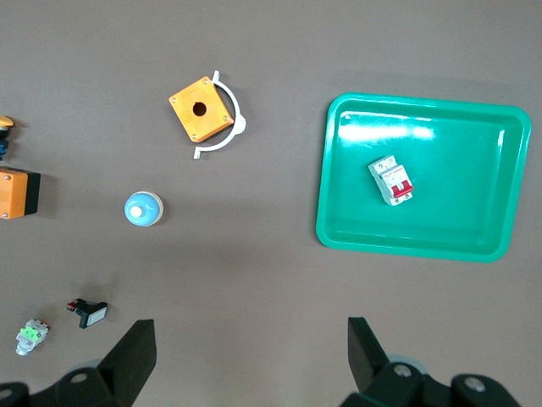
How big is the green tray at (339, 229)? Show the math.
Real size ≈ 32.9 cm
Edges: (322, 167), (520, 186)
Size in the image = √((520 - 322)² + (186 - 167)²) = 199 px
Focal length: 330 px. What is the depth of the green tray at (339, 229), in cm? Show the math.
Depth = focal length × real size / size in the image = 330 × 32.9 / 199 = 54.6 cm
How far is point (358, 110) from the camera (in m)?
0.558
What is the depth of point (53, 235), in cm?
61.5
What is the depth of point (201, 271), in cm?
61.3
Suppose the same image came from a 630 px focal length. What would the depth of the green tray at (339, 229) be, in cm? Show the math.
Depth = focal length × real size / size in the image = 630 × 32.9 / 199 = 104.2 cm
